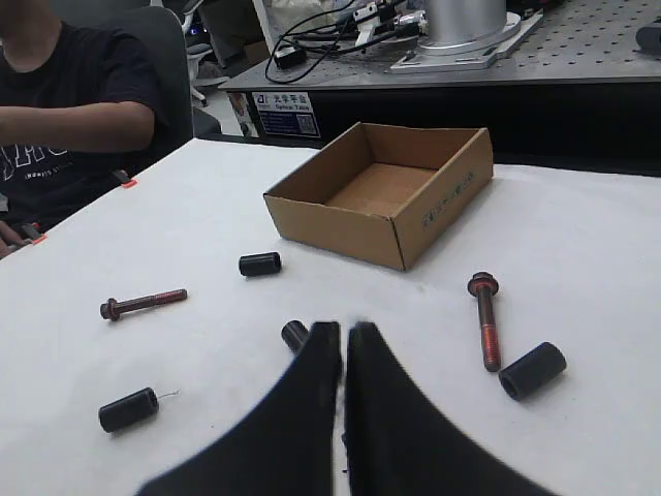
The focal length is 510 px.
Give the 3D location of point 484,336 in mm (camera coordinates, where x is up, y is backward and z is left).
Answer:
(-68, -311, -91)

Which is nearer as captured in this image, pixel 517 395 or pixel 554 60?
pixel 517 395

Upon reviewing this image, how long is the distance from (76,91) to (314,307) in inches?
26.69

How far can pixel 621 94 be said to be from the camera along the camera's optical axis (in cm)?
43.1

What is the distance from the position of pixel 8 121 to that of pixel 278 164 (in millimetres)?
343

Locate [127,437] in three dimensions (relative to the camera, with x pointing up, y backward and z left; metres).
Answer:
(-0.137, -0.329, 0.135)

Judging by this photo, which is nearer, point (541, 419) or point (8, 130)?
point (541, 419)

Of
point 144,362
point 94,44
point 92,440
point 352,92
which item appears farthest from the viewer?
point 94,44

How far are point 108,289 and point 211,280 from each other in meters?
0.112

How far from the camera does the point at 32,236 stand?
624 millimetres

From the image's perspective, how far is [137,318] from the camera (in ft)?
1.423

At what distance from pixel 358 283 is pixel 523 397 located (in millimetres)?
152

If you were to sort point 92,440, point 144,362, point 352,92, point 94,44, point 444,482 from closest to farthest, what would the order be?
1. point 444,482
2. point 92,440
3. point 144,362
4. point 352,92
5. point 94,44

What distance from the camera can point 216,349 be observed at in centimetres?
37.5

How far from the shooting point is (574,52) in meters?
0.506

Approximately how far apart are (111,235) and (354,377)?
1.827ft

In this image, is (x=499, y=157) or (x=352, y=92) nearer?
(x=499, y=157)

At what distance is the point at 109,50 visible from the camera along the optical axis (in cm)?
83.3

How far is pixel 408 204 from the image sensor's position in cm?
37.1

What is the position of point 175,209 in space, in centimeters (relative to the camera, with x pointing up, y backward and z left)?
(1.9, -59.6, 19.0)

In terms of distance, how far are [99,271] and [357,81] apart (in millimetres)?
359

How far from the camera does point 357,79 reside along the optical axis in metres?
0.616

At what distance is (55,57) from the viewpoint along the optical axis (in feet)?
2.700
